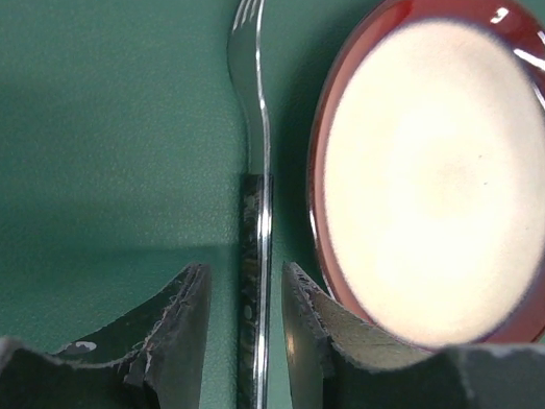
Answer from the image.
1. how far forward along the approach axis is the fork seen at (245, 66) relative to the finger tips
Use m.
About 0.084 m
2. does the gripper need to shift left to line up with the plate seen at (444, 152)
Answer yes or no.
No
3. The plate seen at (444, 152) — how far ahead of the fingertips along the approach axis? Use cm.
About 8.4 cm
